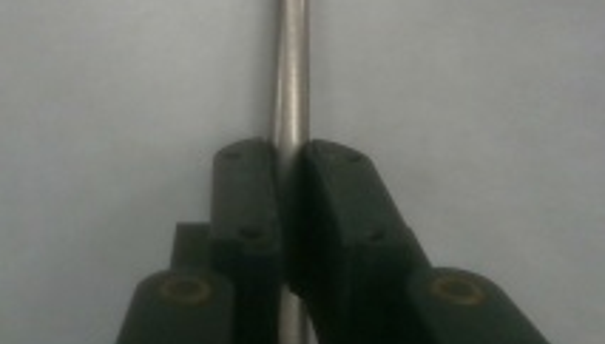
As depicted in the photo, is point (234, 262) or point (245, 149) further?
point (245, 149)

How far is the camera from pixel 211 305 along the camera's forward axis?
0.06 meters

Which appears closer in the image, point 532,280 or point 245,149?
point 245,149

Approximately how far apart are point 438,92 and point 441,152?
0.036ft

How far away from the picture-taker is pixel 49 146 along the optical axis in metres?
0.11

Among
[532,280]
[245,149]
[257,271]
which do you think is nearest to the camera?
[257,271]

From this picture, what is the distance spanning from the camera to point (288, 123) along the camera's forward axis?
4.09 inches

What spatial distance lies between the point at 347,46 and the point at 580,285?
2.49 inches

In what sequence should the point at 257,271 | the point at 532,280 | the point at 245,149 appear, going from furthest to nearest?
the point at 532,280
the point at 245,149
the point at 257,271

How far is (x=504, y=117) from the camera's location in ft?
0.39

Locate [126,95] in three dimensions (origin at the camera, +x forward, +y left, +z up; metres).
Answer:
(0.107, 0.032, 0.014)

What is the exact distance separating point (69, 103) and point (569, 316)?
0.10 m

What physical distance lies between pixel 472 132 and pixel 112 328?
7.6 centimetres

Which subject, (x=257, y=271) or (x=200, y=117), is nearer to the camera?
(x=257, y=271)

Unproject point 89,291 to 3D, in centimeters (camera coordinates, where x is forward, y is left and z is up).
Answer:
(11.1, 3.9, -2.2)

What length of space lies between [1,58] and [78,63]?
0.01 meters

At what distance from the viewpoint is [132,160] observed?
10.9 cm

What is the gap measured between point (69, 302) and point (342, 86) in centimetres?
6.4

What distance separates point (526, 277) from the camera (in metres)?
0.12

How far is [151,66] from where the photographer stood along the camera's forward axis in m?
0.11

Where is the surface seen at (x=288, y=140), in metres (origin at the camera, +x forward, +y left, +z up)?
(0.102, 0.003, 0.005)

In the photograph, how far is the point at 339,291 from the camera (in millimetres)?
73

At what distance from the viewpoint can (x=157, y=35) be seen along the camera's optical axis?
107 mm
